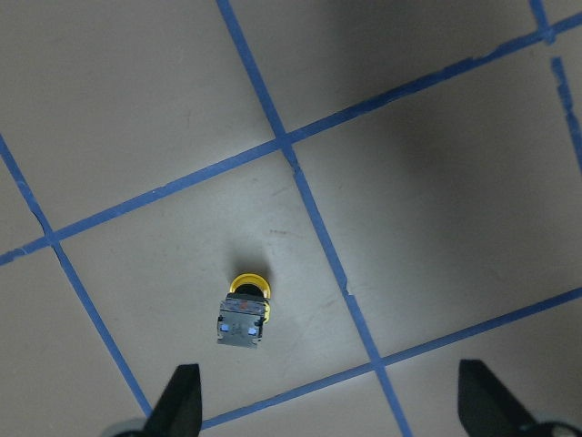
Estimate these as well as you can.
Is the distance from the camera to point [407, 378] greater than the distance to point [394, 45]? Reply YES or NO.
YES
Checking: how far is point [3, 188] from my camera right now?
377 mm
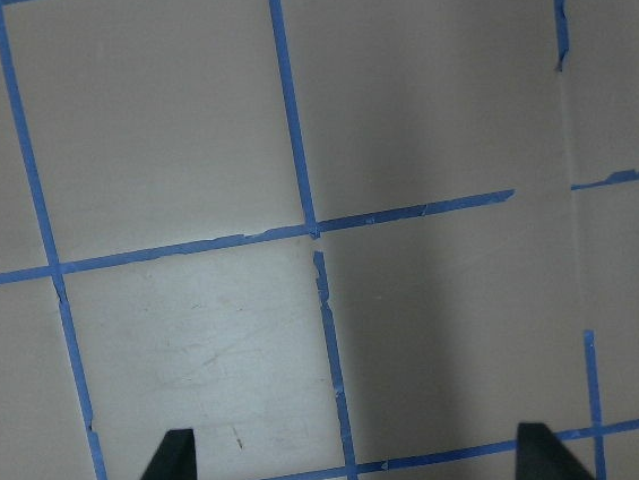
Checking: how far is point [344, 185] from my camera right now?
478 mm
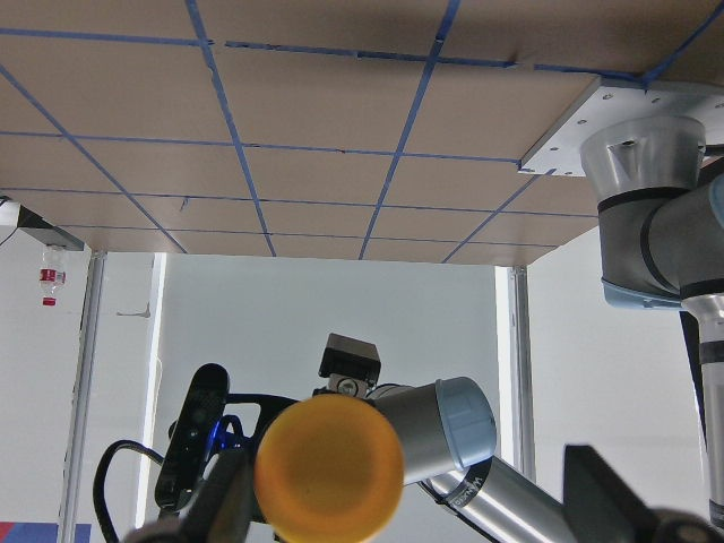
Checking: how far is point [329, 89] from my camera right now?
627 mm
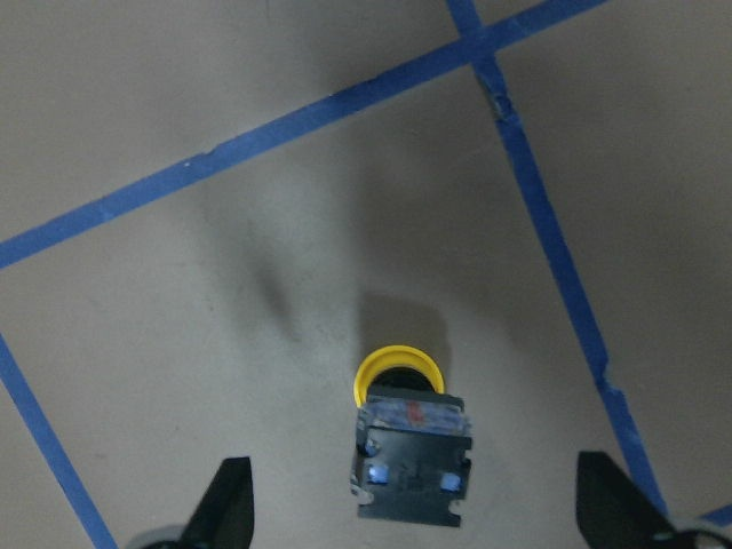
Checking: how far is point [594, 383] from my camera right now?
233 mm
